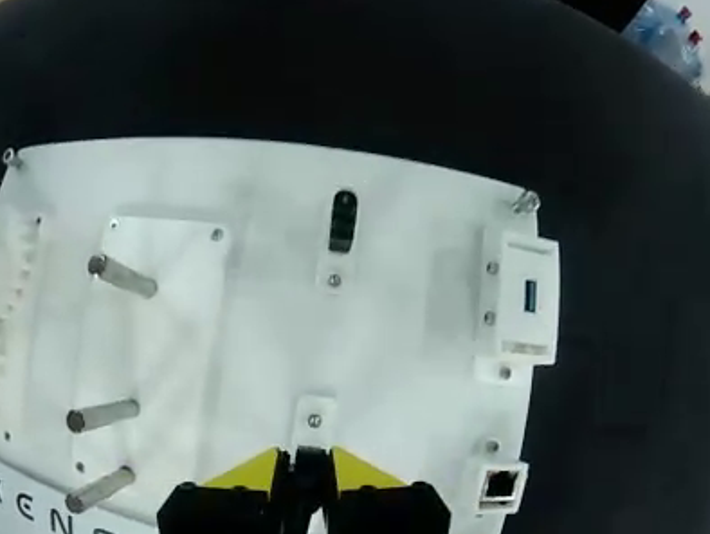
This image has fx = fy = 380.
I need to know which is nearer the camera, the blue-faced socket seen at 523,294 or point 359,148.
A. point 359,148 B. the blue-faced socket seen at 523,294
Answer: B
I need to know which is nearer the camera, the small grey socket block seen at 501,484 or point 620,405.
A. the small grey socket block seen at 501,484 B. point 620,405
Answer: A
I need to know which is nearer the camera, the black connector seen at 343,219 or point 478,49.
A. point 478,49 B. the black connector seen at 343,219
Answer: B
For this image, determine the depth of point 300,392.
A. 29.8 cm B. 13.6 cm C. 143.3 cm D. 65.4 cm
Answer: B
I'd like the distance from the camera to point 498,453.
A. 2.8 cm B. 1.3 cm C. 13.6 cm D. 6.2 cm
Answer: C
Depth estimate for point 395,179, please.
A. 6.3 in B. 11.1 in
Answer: A
